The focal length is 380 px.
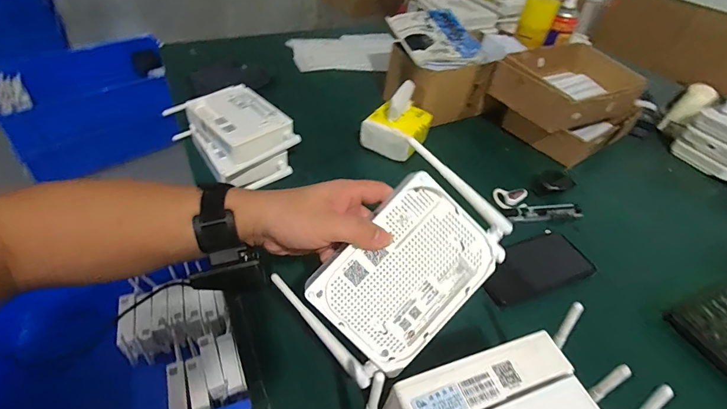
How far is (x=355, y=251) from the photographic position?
33.1 cm

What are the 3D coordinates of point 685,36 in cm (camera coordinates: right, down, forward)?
(140.8, -74.0, 173.0)

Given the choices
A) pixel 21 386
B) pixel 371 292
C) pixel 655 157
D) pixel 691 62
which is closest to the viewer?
pixel 371 292

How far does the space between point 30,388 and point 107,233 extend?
872mm

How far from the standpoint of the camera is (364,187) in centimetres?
35.3

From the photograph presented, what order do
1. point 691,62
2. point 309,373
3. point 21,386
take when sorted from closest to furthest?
point 309,373 → point 21,386 → point 691,62

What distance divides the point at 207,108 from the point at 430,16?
1.556 ft

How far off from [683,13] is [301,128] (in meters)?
2.042

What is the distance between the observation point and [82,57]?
1.876 metres

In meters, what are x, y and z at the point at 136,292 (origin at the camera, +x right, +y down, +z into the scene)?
(-0.581, 0.225, 0.962)

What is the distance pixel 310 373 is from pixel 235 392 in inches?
21.37

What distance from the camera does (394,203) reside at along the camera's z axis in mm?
344

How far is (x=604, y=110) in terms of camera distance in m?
0.708

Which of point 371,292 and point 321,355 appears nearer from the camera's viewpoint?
point 371,292

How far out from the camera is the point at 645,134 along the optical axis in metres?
0.799

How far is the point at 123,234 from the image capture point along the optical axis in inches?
12.39

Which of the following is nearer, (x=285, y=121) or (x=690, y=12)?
(x=285, y=121)

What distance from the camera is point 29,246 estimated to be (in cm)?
29.3

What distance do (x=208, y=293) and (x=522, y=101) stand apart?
0.830 metres

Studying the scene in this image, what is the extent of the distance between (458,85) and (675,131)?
0.442 m

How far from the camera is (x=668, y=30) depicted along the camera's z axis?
1.784m

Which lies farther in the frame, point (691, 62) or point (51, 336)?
point (691, 62)

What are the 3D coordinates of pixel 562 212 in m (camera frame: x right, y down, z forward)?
(0.305, 0.012, 0.605)
